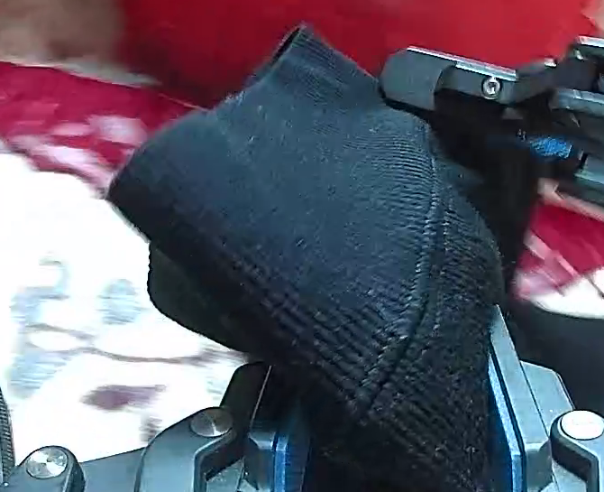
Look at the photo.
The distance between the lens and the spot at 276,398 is 92mm.
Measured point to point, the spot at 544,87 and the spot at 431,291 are 58mm apart.
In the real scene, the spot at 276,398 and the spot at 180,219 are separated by 34mm, point to point.
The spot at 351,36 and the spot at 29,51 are 297mm apart.
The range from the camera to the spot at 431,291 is 94mm.
